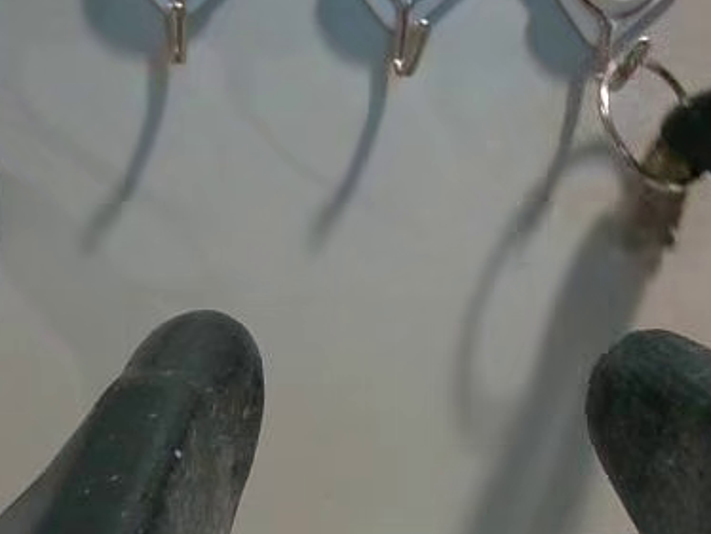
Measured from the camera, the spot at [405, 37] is 216 mm away.
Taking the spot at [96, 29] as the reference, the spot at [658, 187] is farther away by 39 mm.
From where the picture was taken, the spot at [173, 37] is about 205 mm away.
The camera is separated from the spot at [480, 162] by 229 mm.
